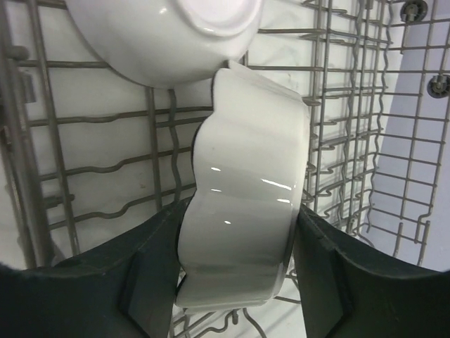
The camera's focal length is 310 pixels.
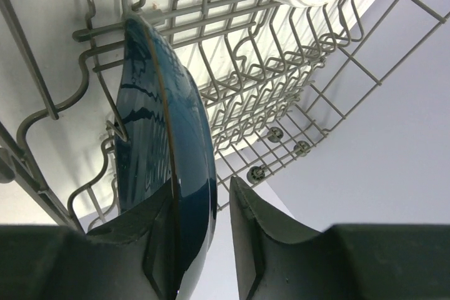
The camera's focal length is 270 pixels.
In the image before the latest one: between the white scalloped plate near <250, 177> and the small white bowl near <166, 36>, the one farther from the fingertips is the small white bowl.
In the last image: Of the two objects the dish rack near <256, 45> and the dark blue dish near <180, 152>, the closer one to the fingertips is the dark blue dish.
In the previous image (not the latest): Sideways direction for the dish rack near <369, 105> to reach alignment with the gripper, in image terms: left.
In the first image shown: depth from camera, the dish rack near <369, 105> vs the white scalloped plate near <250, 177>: farther
